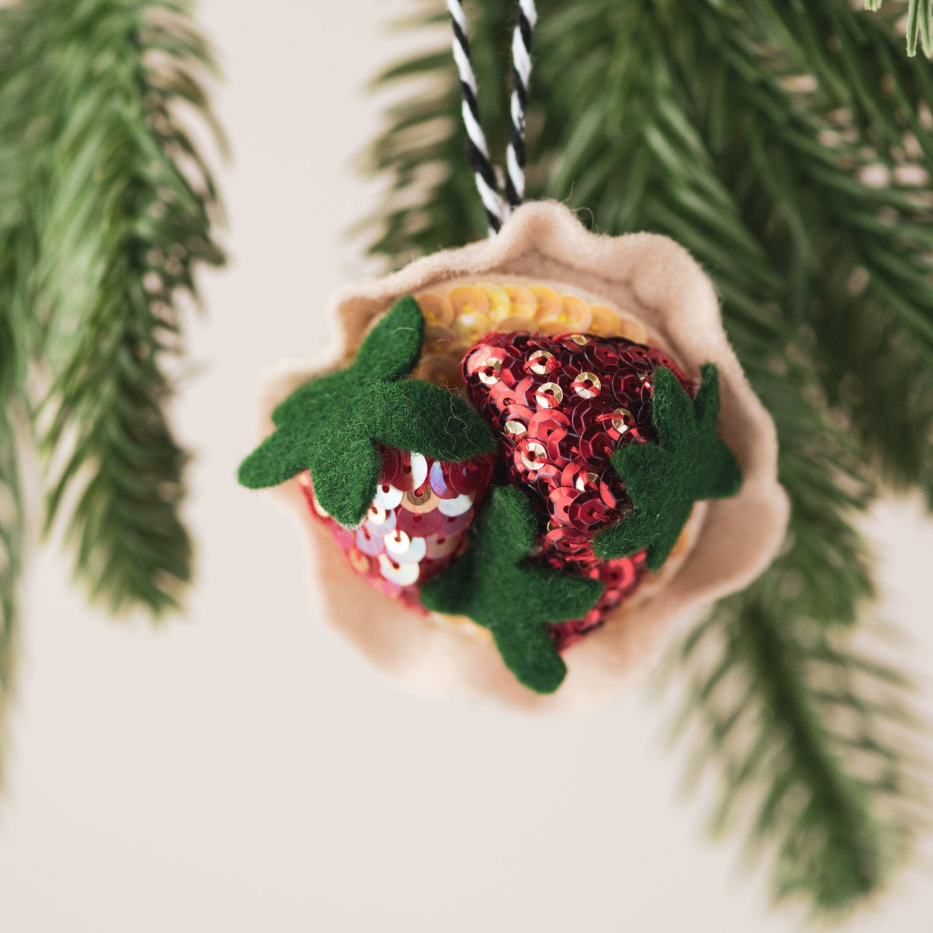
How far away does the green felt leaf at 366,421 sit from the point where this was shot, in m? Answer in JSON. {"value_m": 0.161}
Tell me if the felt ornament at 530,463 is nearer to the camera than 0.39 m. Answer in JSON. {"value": true}
